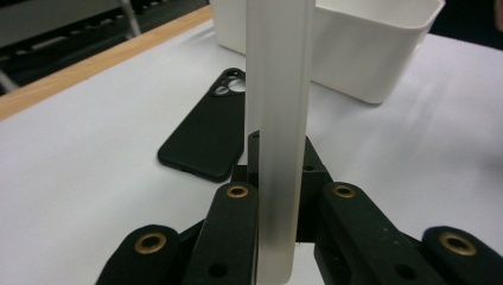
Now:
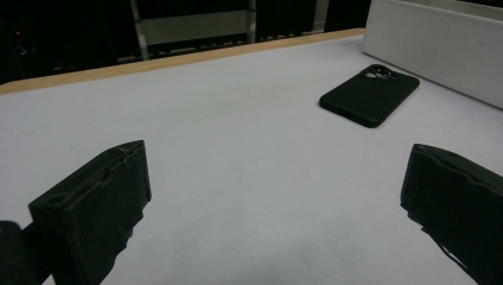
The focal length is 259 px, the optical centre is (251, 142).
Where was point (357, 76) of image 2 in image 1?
[206, 97]
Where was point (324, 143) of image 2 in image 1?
hidden
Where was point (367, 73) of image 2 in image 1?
[217, 87]
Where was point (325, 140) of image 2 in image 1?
hidden
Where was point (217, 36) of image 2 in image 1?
[85, 18]
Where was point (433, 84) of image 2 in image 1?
hidden
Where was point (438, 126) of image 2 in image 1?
hidden
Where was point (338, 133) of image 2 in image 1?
[180, 208]
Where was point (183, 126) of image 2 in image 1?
out of view
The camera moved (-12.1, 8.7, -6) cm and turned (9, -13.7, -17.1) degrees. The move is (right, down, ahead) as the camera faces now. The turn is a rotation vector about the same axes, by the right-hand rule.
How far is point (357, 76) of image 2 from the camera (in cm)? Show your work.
Match in image 1: (206, 97)
Lens distortion: small
With the camera's turn undone = (206, 97) rotated by (-9, 13.7, 17.1) degrees = (277, 136)
Shift in x = 277 − 357 = -80 px
Pixels from centre = 277 − 251 = 26 px
Depth = (focal length × move right − pixels from centre × move ahead) ÷ shift = (259 × (-12.1) − 26 × (-6)) ÷ (-80) = (-3133.9 − (-156)) ÷ (-80) = -2977.9 ÷ (-80) = 37.2 cm
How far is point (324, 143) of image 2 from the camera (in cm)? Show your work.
Match in image 1: hidden, so can't triangulate
Depth by eye ≈ 26.3 cm
